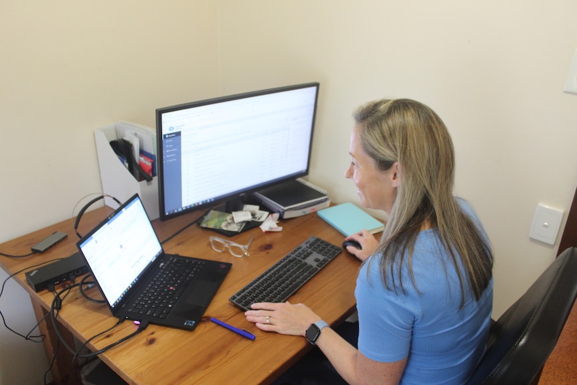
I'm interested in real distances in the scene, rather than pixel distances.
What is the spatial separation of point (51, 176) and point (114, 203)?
22cm

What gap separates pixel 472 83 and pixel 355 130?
20.7 inches

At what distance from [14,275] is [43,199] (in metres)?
0.29

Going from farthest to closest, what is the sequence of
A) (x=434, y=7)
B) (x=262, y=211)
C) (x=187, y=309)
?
(x=262, y=211) → (x=434, y=7) → (x=187, y=309)

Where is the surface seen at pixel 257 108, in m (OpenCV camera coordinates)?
(-0.10, -0.28, 1.51)

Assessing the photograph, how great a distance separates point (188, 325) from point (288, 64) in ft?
3.55

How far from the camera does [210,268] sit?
1.35 meters

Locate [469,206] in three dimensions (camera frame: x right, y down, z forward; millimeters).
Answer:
(484, 38, 1229)

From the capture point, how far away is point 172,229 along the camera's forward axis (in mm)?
1557

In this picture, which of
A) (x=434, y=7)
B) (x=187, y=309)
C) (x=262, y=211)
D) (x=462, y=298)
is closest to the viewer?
(x=462, y=298)

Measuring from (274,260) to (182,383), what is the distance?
0.52m

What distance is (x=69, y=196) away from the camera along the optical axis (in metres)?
1.57

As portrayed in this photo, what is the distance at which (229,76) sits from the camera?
1972mm

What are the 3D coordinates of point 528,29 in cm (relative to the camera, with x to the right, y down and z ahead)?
(66, -45, 127)

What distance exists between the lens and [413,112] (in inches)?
40.8

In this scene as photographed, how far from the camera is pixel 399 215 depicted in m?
1.03

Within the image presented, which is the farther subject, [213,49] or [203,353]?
[213,49]

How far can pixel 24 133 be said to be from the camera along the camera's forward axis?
1.39 meters

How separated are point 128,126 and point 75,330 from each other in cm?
74

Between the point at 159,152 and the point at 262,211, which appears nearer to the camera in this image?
the point at 159,152

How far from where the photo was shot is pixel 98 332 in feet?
3.63

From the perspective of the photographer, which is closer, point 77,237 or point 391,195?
point 391,195

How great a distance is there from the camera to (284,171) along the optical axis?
1729 mm
